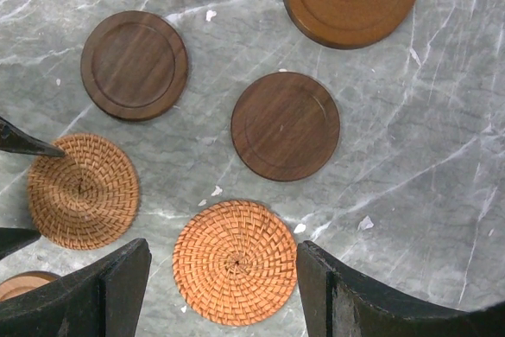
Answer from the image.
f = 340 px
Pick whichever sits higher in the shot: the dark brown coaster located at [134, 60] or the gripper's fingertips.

The dark brown coaster located at [134, 60]

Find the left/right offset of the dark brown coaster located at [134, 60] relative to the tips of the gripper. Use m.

Left 0.081m

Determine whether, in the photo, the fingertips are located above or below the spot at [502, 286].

Above

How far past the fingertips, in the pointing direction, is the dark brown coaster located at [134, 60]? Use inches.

Roughly 7.4in

